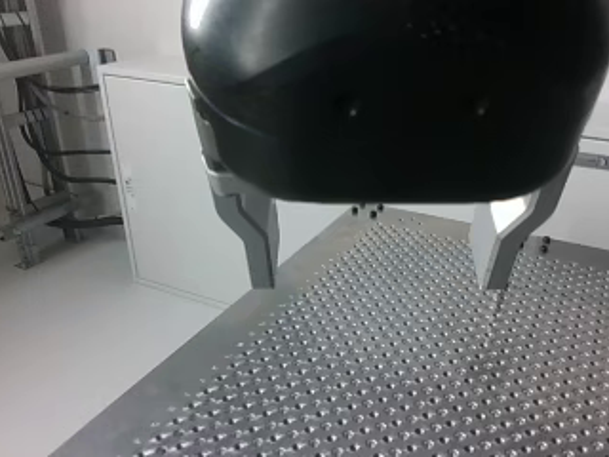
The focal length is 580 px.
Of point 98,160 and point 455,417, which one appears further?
point 98,160

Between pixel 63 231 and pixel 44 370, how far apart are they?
0.805 metres

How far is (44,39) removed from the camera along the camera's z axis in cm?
208.8

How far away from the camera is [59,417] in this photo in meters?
1.449

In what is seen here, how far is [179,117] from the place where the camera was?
1.606m

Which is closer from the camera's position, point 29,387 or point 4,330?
point 29,387

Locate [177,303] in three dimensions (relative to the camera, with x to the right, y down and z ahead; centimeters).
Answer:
(-41.1, 24.5, 190.0)

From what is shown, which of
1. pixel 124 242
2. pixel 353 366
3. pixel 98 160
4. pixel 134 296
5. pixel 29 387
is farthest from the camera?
pixel 124 242

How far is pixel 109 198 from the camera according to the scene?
221.2 centimetres

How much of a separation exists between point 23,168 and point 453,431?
214.1cm

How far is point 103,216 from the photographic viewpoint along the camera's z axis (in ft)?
7.415

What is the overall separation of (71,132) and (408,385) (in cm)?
193.6

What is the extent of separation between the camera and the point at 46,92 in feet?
6.680

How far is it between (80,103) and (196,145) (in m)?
0.684

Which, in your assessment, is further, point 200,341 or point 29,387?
point 29,387

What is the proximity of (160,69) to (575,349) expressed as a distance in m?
1.396

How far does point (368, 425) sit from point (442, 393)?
0.257 ft

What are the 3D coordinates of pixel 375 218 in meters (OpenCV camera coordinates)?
(0.104, -0.015, 0.837)

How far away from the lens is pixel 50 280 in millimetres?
2045

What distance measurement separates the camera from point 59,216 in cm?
219.2

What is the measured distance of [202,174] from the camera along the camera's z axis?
1.650m

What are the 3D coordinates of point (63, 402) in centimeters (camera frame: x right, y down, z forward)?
(-61.0, 44.3, 149.7)

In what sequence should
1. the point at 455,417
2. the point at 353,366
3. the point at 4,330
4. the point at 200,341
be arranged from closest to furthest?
the point at 455,417 < the point at 353,366 < the point at 200,341 < the point at 4,330
